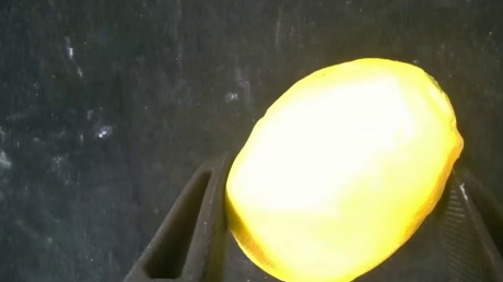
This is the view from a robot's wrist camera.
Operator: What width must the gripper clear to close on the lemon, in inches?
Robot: 3.0 in.
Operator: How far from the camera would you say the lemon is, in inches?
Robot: 3.7 in.
